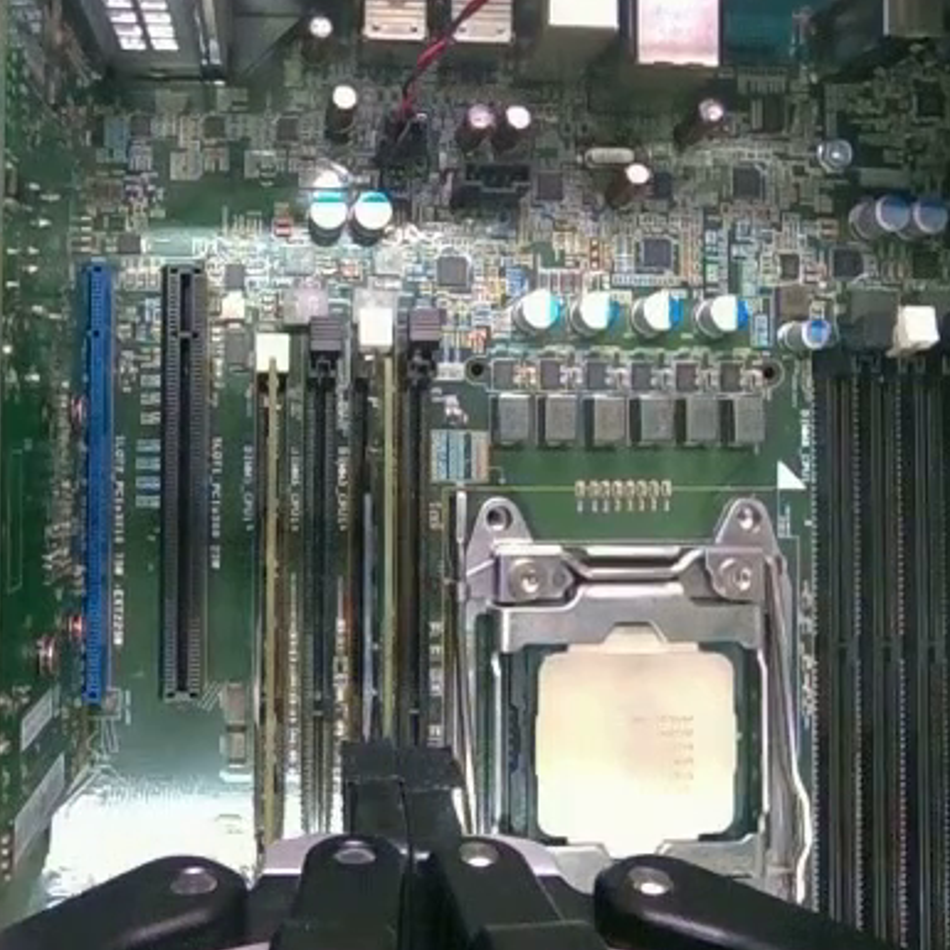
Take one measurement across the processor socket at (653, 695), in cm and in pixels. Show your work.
Physical size ≈ 7.3 cm
Edge pixels: (460, 695), (795, 695)
Apparent size = 795 - 460 = 335 px
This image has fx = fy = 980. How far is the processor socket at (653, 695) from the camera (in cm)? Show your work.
Distance = focal length × physical size / apparent size = 980 × 7.3 / 335 = 21.4 cm
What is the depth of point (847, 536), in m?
0.214
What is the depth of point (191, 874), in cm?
10.4
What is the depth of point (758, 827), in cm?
20.9
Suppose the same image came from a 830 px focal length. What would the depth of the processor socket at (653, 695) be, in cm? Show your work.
Distance = focal length × physical size / apparent size = 830 × 7.3 / 335 = 18.1 cm
